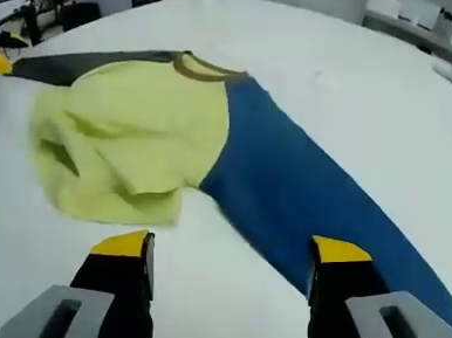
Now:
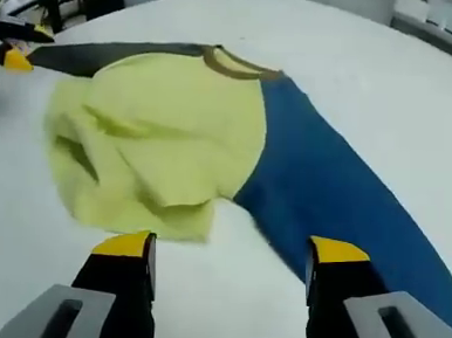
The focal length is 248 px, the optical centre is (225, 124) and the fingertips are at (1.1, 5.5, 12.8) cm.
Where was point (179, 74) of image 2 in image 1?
[151, 79]
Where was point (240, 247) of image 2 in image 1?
[208, 231]
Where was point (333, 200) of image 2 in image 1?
[293, 187]
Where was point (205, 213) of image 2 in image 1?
[173, 200]
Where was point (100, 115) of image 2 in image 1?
[79, 118]
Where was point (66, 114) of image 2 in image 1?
[49, 118]
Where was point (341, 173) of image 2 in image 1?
[301, 162]
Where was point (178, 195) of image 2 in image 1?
[147, 185]
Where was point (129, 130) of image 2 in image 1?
[105, 131]
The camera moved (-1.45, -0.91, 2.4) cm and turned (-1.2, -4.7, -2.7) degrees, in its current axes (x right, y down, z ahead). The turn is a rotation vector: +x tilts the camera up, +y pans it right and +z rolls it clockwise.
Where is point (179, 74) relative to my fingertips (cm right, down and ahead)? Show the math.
Match in image 1: (151, 79)
Lens distortion: small
Corrected for the turn = (151, 79) rotated by (1.2, 4.7, 2.7) degrees = (175, 72)
Shift in x = 175 − 179 = -4 px, too small to triangulate
Estimated depth ≈ 34.4 cm
Right of the camera ≈ -6.5 cm
Down from the camera ≈ -7.1 cm
From the fingertips = (right, down, depth) − fingertips = (-6.5, -7.1, 34.4) − (1.1, 5.5, 12.8) = (-7.6, -12.6, 21.6) cm
Is that point where the fingertips would close? no
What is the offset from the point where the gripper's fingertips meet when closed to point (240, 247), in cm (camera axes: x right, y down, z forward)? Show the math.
Match in image 1: (208, 231)
Lens distortion: too large to triangulate
Estimated depth ≈ 16.6 cm
Right of the camera ≈ 1.1 cm
Down from the camera ≈ 9.0 cm
From the fingertips = (right, down, depth) − fingertips = (1.1, 9.0, 16.6) − (1.1, 5.5, 12.8) = (0.0, 3.5, 3.8) cm
Is that point where the fingertips would close? no
